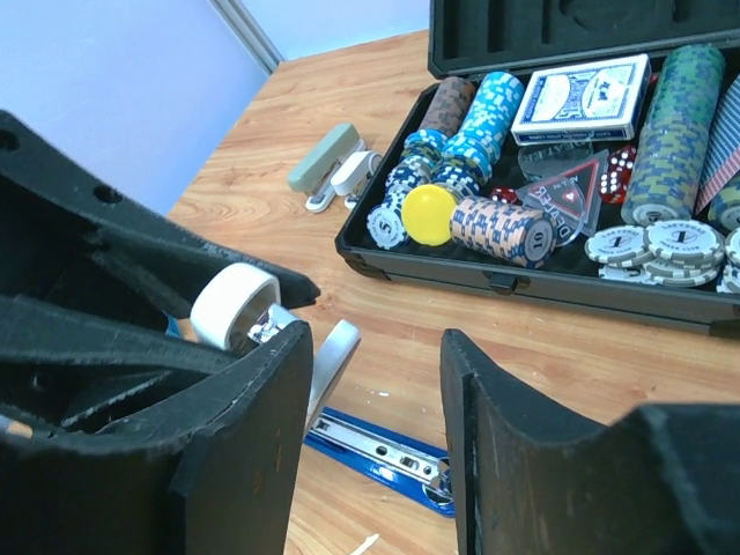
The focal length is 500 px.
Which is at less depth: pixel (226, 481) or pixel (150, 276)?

Pixel (226, 481).

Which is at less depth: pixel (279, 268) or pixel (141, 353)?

Pixel (141, 353).

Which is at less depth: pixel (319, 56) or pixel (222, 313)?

Pixel (222, 313).

